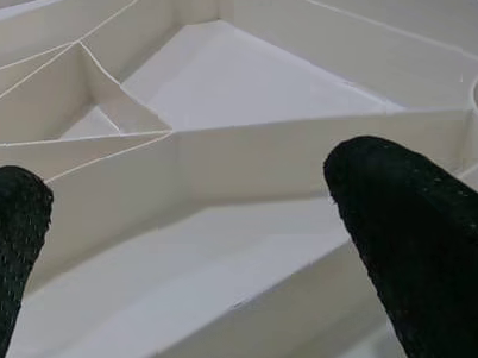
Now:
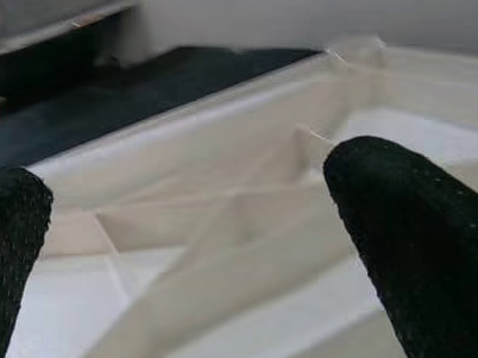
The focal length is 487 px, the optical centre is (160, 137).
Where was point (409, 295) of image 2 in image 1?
on the gripper
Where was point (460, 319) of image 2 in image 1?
on the gripper
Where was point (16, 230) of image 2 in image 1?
on the gripper
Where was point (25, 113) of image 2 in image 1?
out of view
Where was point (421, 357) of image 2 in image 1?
on the gripper
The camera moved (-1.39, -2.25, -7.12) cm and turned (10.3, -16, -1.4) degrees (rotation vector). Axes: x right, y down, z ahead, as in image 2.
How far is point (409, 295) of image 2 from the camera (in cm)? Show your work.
In image 1: it moves with the camera, so can't triangulate
Estimated depth ≈ 7.7 cm
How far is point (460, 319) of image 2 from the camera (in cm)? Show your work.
In image 1: it moves with the camera, so can't triangulate
Estimated depth ≈ 6.6 cm
